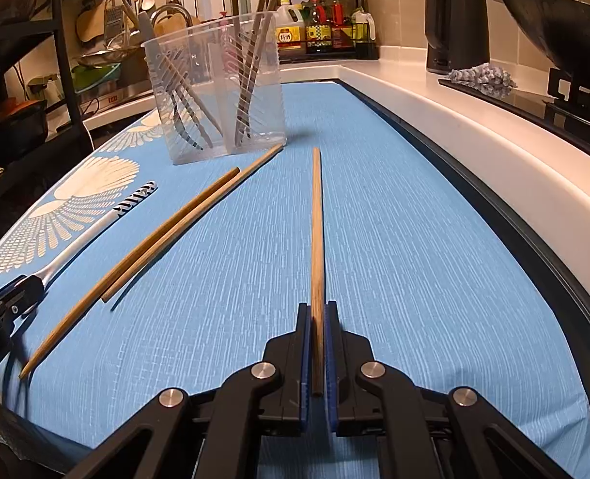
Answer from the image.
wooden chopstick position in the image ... (317, 225)
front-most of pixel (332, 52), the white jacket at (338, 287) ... no white jacket visible
